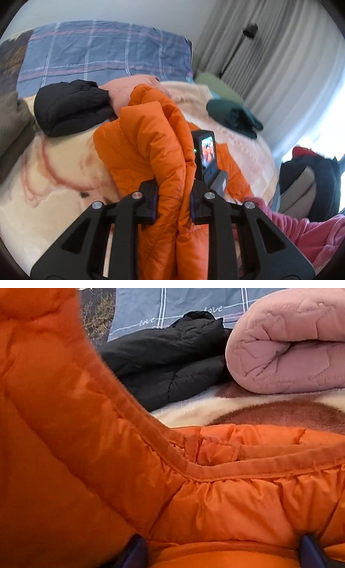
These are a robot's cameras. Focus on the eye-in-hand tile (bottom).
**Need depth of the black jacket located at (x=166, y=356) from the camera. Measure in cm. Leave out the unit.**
29.4

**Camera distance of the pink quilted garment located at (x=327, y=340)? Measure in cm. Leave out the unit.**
20.7

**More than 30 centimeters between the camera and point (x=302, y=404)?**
No.

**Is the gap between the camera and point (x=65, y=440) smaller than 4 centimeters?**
No.

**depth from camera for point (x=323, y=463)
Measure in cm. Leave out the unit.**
8.9

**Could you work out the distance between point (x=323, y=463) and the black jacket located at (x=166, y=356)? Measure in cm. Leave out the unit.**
23.7

